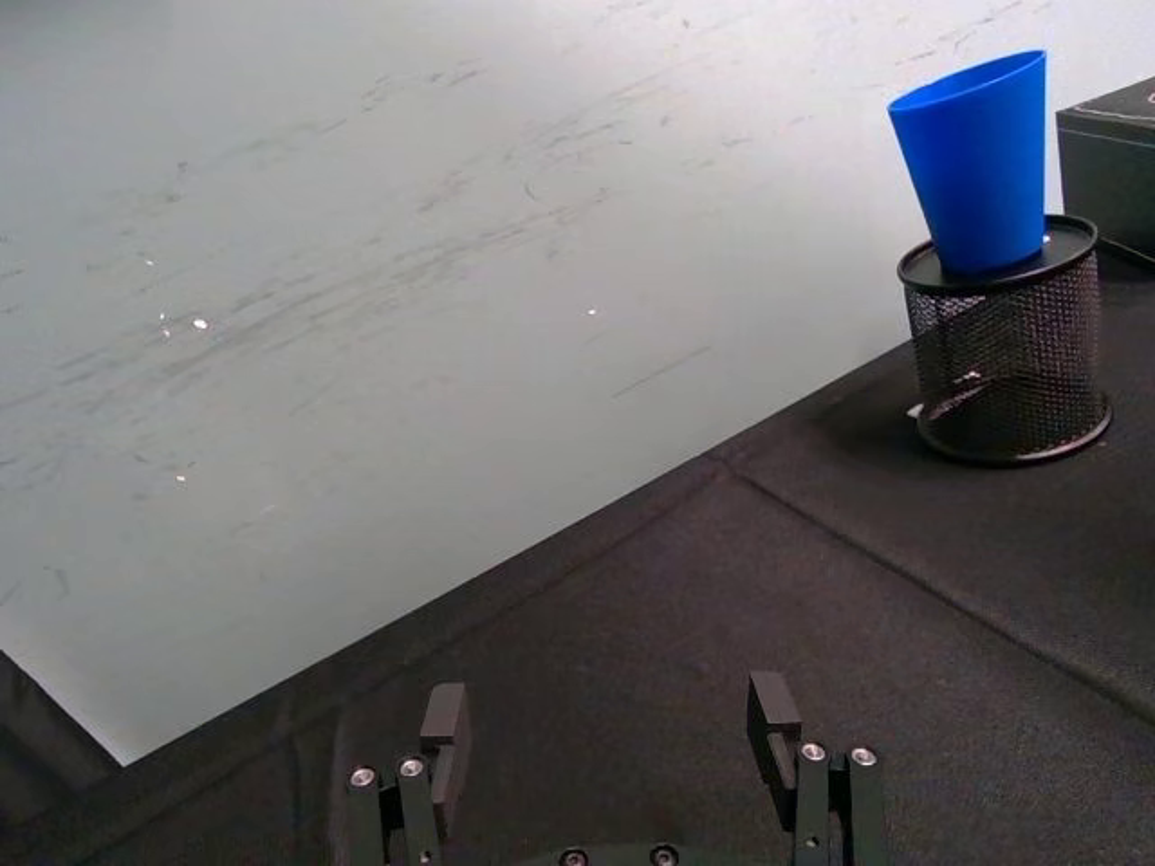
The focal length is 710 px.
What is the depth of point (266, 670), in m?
0.69
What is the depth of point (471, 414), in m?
0.68
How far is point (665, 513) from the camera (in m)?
0.41
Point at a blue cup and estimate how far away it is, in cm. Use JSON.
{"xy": [971, 127], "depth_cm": 29.4}
